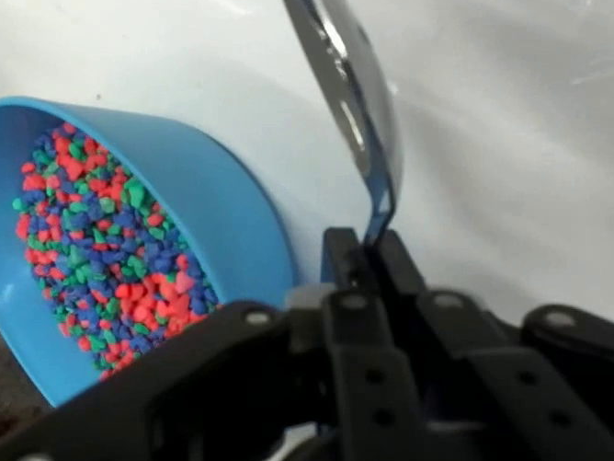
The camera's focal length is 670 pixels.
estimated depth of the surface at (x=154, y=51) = 27.1cm
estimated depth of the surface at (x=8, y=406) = 44.8cm
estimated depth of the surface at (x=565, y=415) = 9.5cm
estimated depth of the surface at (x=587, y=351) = 11.8cm
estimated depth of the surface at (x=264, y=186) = 26.9cm
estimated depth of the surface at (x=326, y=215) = 25.6cm
